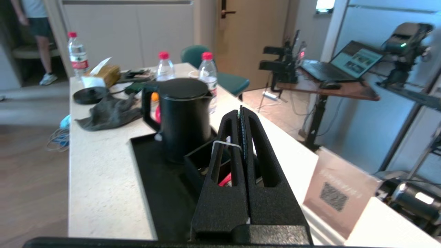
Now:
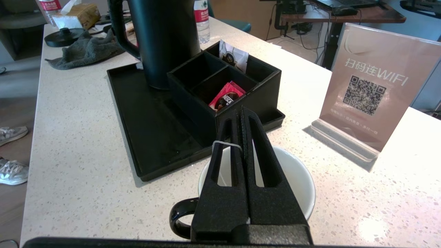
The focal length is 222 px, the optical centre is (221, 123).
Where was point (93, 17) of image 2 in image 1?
[115, 76]
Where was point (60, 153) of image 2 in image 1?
[93, 221]
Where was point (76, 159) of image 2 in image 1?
[108, 228]
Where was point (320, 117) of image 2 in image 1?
[304, 203]
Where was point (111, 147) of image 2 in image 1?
[136, 219]
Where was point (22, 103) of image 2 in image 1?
[23, 132]
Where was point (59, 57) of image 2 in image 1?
[85, 117]
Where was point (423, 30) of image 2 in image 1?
[396, 105]
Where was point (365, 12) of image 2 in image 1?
[347, 87]
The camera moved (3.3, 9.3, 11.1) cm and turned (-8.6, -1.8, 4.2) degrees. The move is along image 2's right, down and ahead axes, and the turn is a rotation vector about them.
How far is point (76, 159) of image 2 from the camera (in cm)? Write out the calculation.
Same point in image 1: (108, 228)
Lens distortion: small
Corrected for the turn = (108, 228) rotated by (8.6, 1.8, -4.2) degrees = (129, 196)
Shift in x = 129 - 76 = 53 px
Pixels from centre = 129 - 221 = -92 px
Depth = (focal length · move right - pixels from centre · move ahead) / shift = (222 · 3.3 - (-92) · 11.1) / 53 = (732.6 - (-1021.2)) / 53 = 1753.8 / 53 = 33.1 cm
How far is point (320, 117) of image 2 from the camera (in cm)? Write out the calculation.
Same point in image 1: (304, 203)
Lens distortion: small
Corrected for the turn = (304, 203) rotated by (8.6, 1.8, -4.2) degrees = (313, 162)
Shift in y = 162 - 117 = 45 px
Pixels from centre = 162 - 123 = 39 px
Depth = (focal length · move down - pixels from centre · move ahead) / shift = (222 · 9.3 - 39 · 11.1) / 45 = (2064.6 - 432.9) / 45 = 1631.7 / 45 = 36.3 cm
